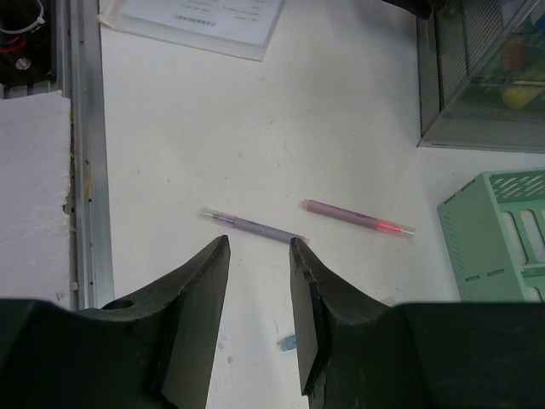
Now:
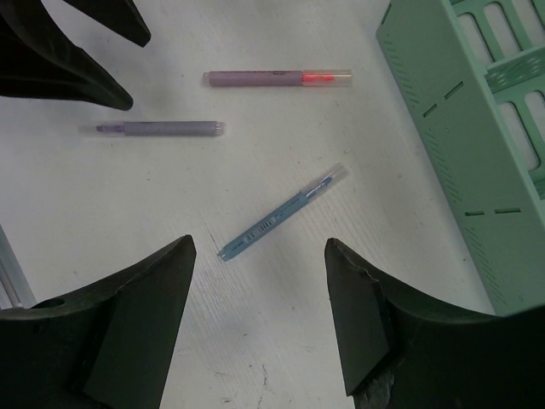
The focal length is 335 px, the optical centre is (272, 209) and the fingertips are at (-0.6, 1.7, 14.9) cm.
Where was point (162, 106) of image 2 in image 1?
[266, 213]
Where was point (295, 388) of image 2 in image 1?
out of view
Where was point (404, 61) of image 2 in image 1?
[457, 234]
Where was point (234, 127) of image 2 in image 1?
[316, 245]
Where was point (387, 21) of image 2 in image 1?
[449, 203]
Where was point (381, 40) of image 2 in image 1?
[442, 214]
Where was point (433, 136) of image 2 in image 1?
[471, 298]
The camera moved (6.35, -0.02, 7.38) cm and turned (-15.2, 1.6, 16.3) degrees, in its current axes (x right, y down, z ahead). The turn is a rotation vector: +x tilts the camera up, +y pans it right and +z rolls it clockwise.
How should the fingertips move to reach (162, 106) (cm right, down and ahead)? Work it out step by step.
In image 1: (266, 213)
Lens distortion: small
Corrected for the turn = (266, 213) rotated by (15.2, -1.6, -16.3) degrees = (245, 126)
Shift in x = 245 - 162 = 83 px
Pixels from centre = 245 - 272 = -27 px
Depth = (focal length · move right - pixels from centre · move ahead) / shift = (335 · 6.35 - (-27) · 7.38) / 83 = (2127.25 - (-199.26)) / 83 = 2326.51 / 83 = 28.0 cm
Right of the camera ≈ -9.4 cm
Down from the camera ≈ -8.7 cm
From the fingertips = (right, down, depth) - fingertips = (-9.4, -8.7, 28.0) - (-0.6, 1.7, 14.9) = (-8.8, -10.4, 13.1) cm
Is that point where the fingertips would close? no
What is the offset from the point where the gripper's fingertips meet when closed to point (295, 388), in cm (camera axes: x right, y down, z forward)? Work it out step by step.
In image 1: out of view, so can't triangulate
Estimated depth ≈ 26.0 cm
Right of the camera = (x - centre x) · depth / focal length = (295 - 272) · 26.0 / 335 = 1.8 cm
Down from the camera = (y - centre y) · depth / focal length = (388 - 209) · 26.0 / 335 = 13.9 cm
From the fingertips = (right, down, depth) - fingertips = (1.8, 13.9, 26.0) - (-0.6, 1.7, 14.9) = (2.4, 12.2, 11.1) cm
Is that point where the fingertips would close? no
